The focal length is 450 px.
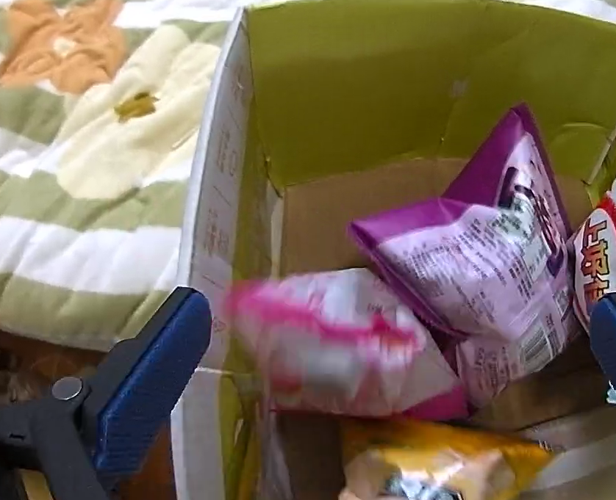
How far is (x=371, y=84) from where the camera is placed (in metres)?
0.232

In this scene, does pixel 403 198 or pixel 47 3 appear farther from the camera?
pixel 47 3

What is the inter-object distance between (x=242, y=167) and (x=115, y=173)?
378mm

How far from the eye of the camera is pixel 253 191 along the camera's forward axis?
234 mm

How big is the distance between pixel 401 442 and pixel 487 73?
20.7 cm

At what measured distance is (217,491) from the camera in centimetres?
14.9

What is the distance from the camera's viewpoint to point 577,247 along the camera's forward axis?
192 mm

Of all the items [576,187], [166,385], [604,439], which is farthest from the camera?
[576,187]

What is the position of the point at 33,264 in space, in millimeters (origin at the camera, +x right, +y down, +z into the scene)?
(-336, 33, 477)

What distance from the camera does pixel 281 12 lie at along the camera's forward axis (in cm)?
19.3

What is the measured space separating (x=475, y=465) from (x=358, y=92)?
0.199m

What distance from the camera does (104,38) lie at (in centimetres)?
60.7

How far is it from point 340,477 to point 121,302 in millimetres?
333

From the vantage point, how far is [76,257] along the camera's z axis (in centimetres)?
48.0

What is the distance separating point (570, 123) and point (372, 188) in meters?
0.141

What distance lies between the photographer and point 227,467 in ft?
0.530

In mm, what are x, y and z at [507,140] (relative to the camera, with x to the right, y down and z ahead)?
(102, -55, 210)

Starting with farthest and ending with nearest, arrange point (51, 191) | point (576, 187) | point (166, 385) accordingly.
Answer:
1. point (51, 191)
2. point (576, 187)
3. point (166, 385)

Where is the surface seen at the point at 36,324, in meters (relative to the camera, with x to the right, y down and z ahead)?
(-0.341, 0.107, 0.486)

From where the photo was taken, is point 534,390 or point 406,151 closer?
point 534,390

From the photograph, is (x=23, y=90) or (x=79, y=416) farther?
(x=23, y=90)

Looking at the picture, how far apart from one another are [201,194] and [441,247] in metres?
0.104

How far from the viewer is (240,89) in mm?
201
